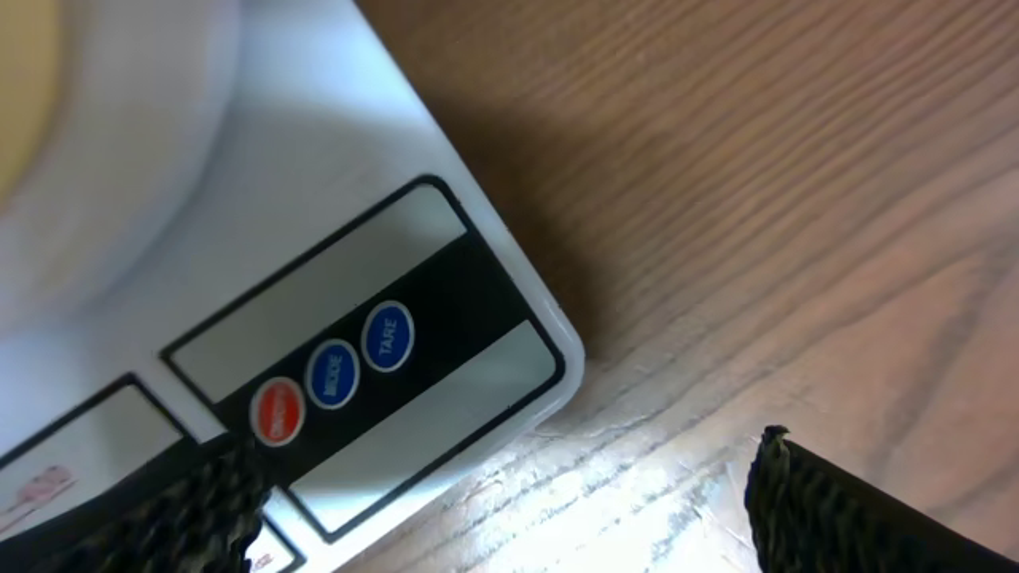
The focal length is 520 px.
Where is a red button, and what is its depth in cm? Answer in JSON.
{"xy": [277, 405], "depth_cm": 10.9}
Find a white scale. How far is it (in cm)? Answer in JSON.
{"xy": [330, 323], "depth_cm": 10.8}
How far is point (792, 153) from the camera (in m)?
0.141
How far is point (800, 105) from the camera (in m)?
0.141
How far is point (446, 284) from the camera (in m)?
0.112
